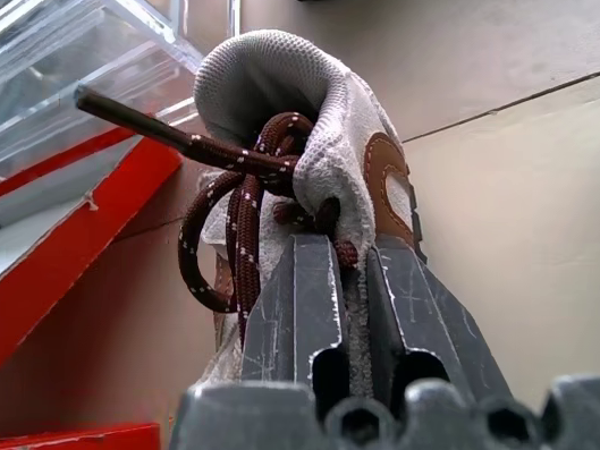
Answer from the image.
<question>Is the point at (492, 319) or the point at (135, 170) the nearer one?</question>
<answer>The point at (492, 319)</answer>
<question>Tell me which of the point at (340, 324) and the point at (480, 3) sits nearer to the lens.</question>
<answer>The point at (340, 324)</answer>
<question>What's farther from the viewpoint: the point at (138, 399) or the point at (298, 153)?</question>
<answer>The point at (138, 399)</answer>
